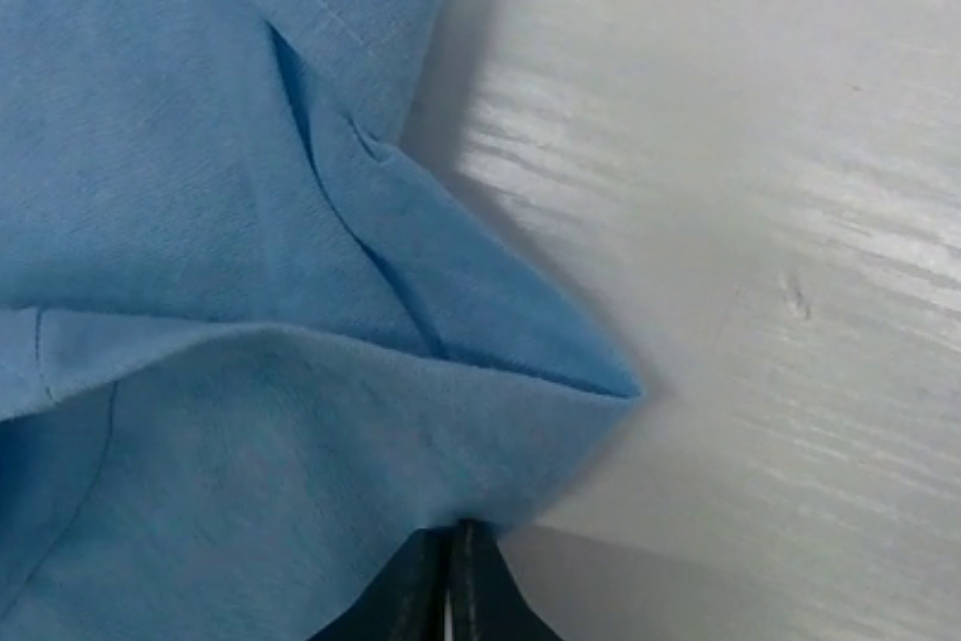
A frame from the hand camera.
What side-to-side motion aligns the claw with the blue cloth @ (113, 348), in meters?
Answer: 0.051 meters left.
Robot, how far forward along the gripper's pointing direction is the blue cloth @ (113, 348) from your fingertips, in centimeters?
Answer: Approximately 2.2 centimeters.
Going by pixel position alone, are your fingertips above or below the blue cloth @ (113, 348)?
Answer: Below.
